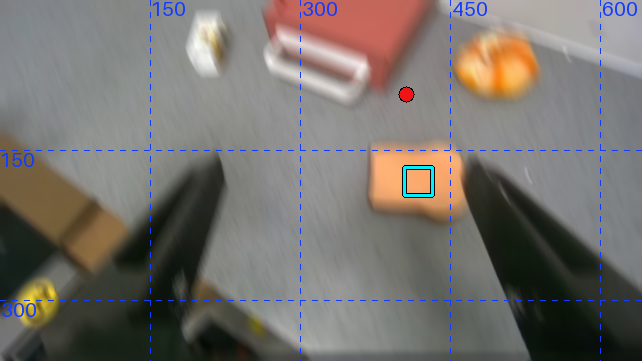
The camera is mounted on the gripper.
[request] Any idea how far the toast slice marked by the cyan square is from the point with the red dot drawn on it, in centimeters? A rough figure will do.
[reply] 15 centimeters or so.
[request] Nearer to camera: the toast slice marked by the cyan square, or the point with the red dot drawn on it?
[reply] Looks like the toast slice marked by the cyan square.
